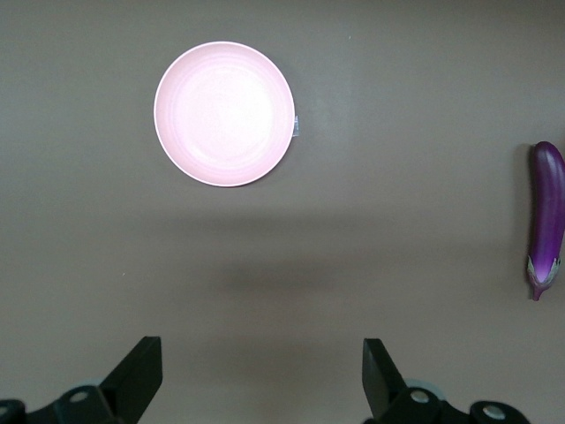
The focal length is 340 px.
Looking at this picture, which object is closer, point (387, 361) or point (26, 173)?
point (387, 361)

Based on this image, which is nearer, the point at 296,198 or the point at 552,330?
the point at 296,198

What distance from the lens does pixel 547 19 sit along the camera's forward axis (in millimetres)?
488

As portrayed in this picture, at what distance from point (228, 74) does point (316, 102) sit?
13.3 cm

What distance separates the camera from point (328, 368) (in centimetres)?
57.1

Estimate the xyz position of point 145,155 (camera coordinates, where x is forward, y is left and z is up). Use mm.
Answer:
(511, 210, 90)

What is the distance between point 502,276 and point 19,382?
817 mm

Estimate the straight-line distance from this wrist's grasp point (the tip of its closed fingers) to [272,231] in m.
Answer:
0.37

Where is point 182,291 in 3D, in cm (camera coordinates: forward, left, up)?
(54.6, 16.5, -12.2)

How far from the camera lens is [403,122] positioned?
0.51 m

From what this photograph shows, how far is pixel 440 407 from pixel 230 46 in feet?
1.59

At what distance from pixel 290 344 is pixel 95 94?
1.602 ft

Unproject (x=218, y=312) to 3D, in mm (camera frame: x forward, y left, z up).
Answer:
(553, 108, -156)

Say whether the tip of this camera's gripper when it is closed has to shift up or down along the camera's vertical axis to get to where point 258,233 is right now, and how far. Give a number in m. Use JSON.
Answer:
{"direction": "up", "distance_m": 0.035}

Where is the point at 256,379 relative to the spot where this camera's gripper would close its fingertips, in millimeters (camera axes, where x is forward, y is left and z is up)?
(409, 38, -213)

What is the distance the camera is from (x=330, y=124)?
508 mm

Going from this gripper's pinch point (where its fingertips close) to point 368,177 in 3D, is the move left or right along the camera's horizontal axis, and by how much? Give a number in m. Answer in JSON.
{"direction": "right", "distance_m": 0.137}

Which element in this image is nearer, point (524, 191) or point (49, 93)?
point (49, 93)

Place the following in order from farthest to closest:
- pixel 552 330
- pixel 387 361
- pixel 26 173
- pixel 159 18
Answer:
pixel 552 330, pixel 26 173, pixel 159 18, pixel 387 361

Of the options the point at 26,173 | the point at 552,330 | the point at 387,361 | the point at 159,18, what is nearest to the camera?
the point at 387,361

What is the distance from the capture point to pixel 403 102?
1.652ft

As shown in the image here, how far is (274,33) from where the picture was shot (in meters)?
0.49

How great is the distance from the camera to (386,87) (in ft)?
1.64

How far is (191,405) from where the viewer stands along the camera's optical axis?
0.58 meters

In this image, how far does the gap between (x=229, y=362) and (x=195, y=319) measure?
9.4 centimetres

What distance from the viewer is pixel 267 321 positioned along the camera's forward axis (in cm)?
55.6

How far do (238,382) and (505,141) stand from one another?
572 mm
